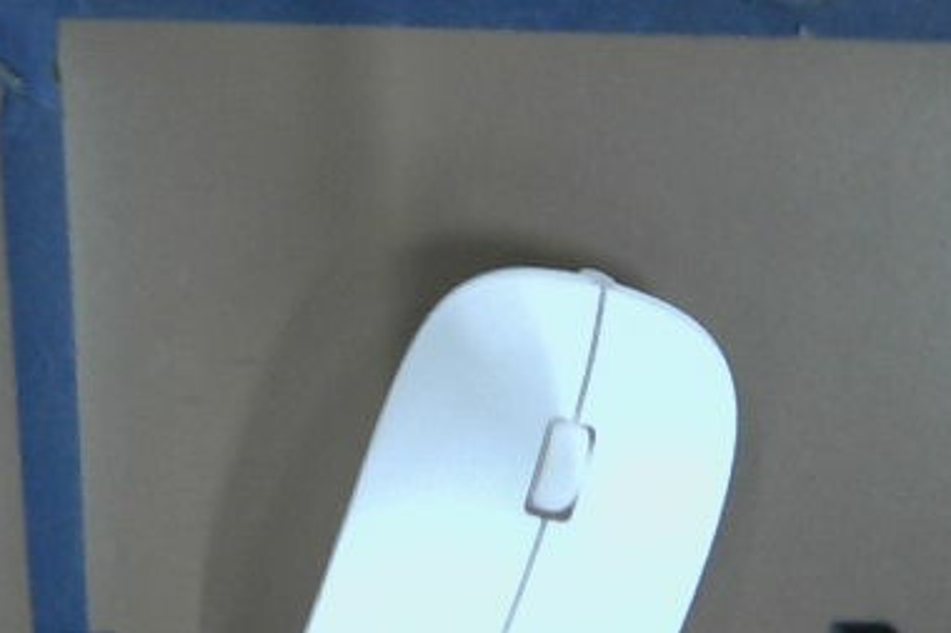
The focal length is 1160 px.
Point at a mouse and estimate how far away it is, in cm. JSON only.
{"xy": [494, 624], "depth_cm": 18.4}
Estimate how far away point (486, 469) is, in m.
0.179
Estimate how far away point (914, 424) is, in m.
0.196
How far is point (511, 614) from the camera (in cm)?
18.4
